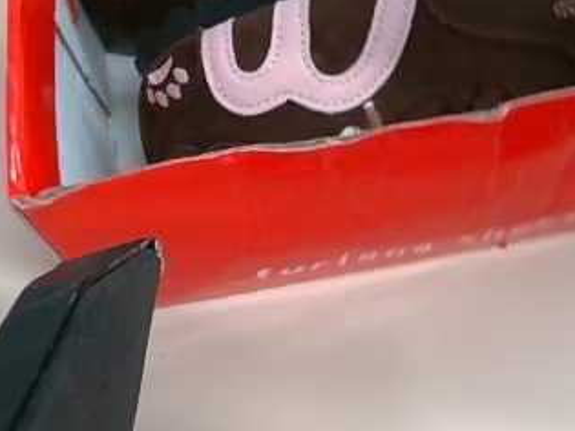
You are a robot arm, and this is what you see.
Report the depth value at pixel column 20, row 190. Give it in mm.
165

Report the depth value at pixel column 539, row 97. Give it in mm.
156

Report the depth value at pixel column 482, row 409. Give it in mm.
212

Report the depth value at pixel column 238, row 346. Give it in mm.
229

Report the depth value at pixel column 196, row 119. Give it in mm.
194

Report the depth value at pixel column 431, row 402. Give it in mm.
214

